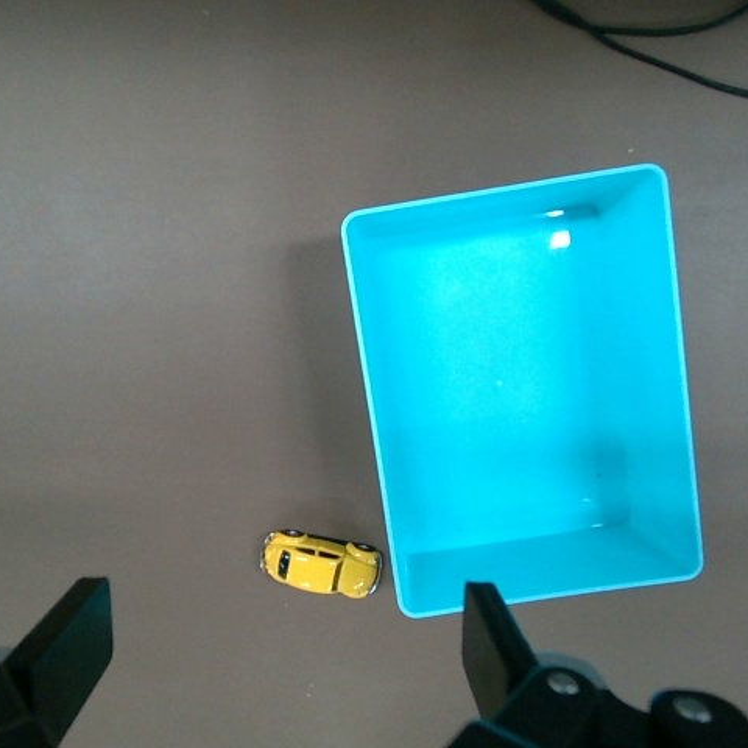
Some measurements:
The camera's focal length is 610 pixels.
> is the yellow beetle car down or up from the turquoise bin near (x=518, y=318) in the frame
Down
> State whether the turquoise bin near (x=518, y=318) appears to the right or left of the fingertips in the image.
Right
> Imagine someone sliding the turquoise bin near (x=518, y=318) over to the yellow beetle car. Right or left, in the image?
Left
